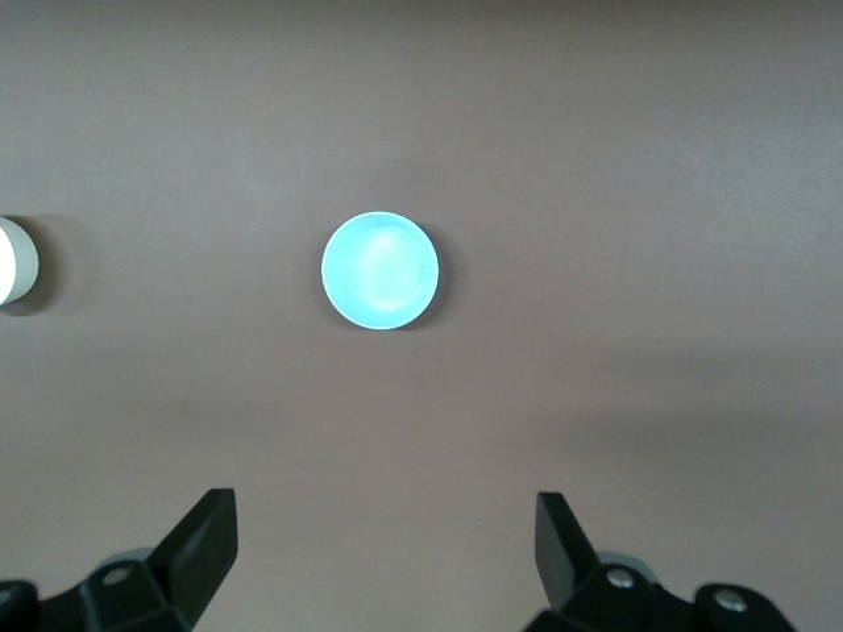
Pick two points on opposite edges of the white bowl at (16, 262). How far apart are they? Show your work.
Real size ≈ 8.4 cm
Opposite edges: (19, 225), (19, 298)
Apparent size = 298 - 225 = 73 px
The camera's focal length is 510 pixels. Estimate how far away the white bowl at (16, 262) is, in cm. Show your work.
Depth = focal length * real size / apparent size = 510 * 8.4 / 73 = 58.7 cm
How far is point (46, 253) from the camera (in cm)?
59.6
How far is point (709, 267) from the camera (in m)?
0.530
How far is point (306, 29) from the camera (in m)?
0.534
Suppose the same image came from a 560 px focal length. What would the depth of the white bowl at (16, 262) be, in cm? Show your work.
Depth = focal length * real size / apparent size = 560 * 8.4 / 73 = 64.4 cm
